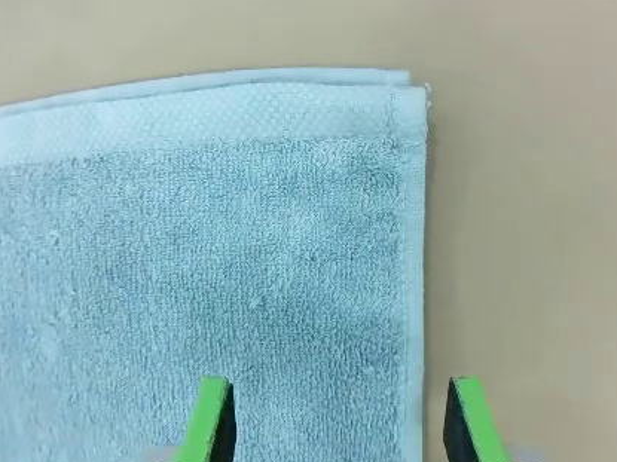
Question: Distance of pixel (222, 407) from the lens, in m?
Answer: 0.122 metres

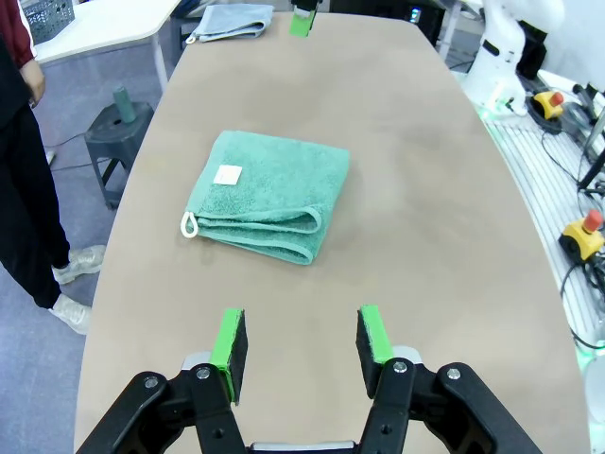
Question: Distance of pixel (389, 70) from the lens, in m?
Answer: 0.643 metres

